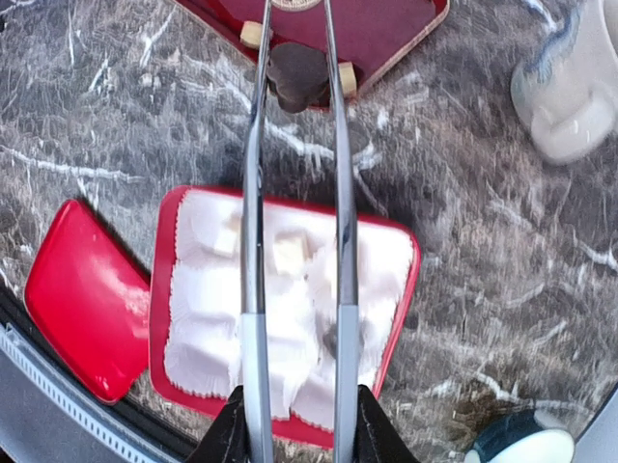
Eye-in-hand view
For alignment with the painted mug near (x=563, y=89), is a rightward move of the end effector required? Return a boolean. True
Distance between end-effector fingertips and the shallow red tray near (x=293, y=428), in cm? Around 18.5 cm to the shallow red tray near (x=293, y=428).
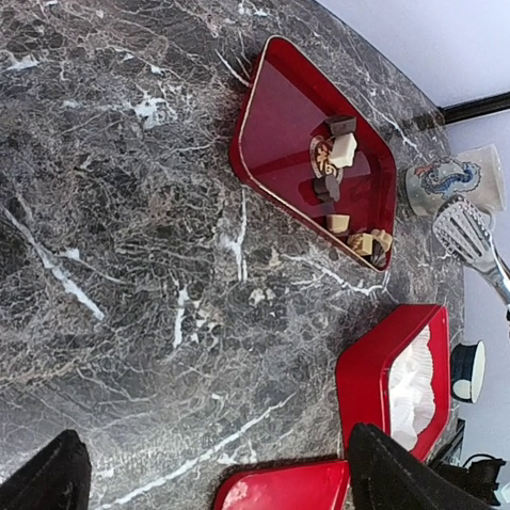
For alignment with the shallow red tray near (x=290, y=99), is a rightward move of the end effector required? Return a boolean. True
